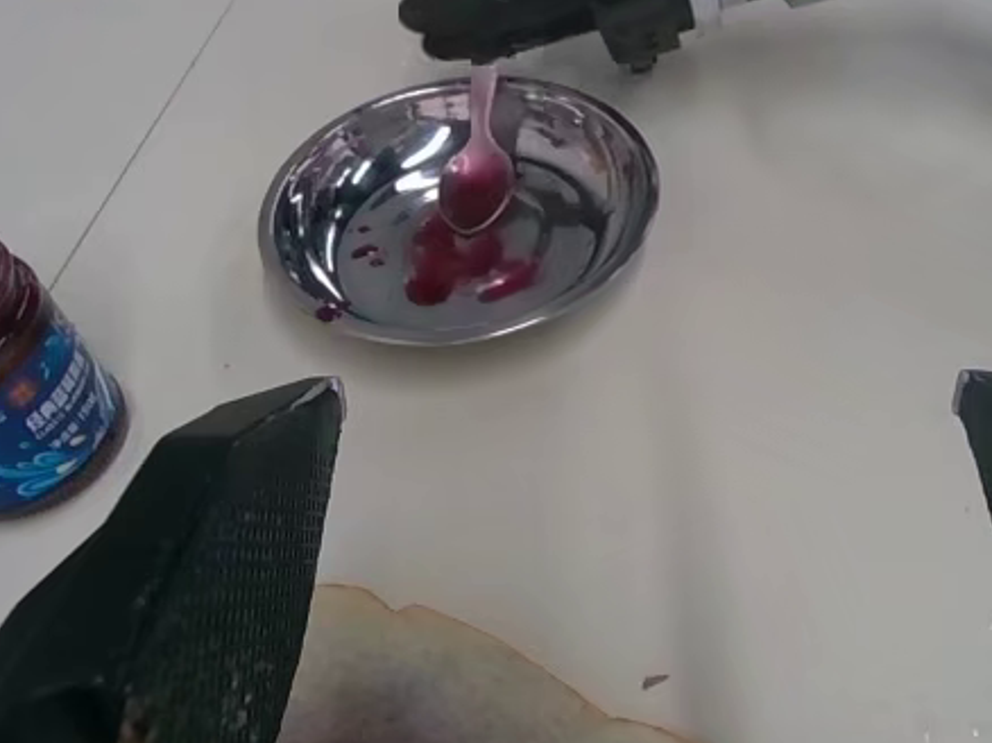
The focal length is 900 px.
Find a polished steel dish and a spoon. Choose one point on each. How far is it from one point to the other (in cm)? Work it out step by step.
Polished steel dish: pixel (356, 238), depth ≈ 33.0 cm
Spoon: pixel (476, 184), depth ≈ 33.2 cm
Offset across the image ≈ 4.8 cm
Depth offset = 33.2 − 33.0 = 0.2 cm
Total distance = √(offset across the image² + depth offset²) = √(4.8² + 0.2²) = 4.8 cm
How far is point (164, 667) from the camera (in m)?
0.06
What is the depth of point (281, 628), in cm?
8.2
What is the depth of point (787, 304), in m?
0.30
